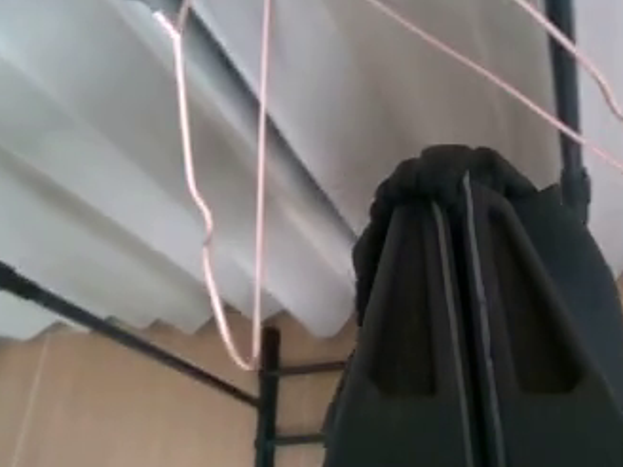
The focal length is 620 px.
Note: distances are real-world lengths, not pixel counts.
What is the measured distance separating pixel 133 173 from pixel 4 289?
0.260 m

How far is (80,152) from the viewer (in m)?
0.983

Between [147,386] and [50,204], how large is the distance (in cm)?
71.1

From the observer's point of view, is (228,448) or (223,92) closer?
(223,92)

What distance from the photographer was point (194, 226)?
1.197 meters

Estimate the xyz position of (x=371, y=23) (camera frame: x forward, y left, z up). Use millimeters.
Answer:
(679, -67, 232)

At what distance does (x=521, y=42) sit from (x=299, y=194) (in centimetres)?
42.0

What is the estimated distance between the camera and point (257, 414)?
155.9 cm

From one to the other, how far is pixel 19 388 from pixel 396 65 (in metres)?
1.634

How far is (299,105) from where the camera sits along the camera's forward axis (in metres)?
0.800

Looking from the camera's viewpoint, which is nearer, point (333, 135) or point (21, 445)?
point (333, 135)

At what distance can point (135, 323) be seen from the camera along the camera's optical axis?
68.87 inches

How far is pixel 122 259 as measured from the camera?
138.1cm

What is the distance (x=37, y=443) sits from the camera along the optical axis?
178.9cm

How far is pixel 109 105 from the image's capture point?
2.746 feet

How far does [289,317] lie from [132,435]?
0.505 m

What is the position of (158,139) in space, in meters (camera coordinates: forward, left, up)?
(0.916, 0.212, 0.134)

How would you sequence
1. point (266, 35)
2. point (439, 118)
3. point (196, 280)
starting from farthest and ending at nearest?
point (196, 280) → point (439, 118) → point (266, 35)

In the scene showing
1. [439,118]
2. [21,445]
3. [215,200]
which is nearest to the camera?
[439,118]

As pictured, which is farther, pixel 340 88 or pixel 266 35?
pixel 340 88

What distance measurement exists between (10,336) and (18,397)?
0.174m

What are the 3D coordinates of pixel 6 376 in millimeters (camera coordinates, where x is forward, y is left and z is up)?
(1945, 874, -417)

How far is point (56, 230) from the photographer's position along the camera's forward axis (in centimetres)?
124.7
